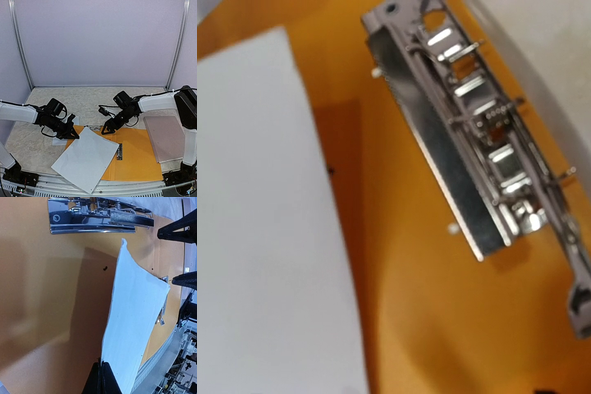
**Question:** What's the z-distance of the point at (469, 272) from the camera?
**Answer:** 11.7 cm

**Question:** What's the z-distance of the long shiny metal clip at (481, 181) from the camera?
**Answer:** 9.4 cm

**Question:** What's the z-distance of the point at (240, 190) from the camera?
**Answer:** 14.1 cm

**Question:** What's the z-distance of the point at (314, 314) from the camera?
**Answer:** 14.0 cm

**Question:** What's the z-distance of the point at (409, 103) from the camera?
**Answer:** 10.5 cm

**Question:** What's the z-distance of the point at (516, 354) from the camera?
**Answer:** 10.7 cm

**Question:** How far back from the lens is the point at (488, 184)?
**Answer:** 9.4 cm

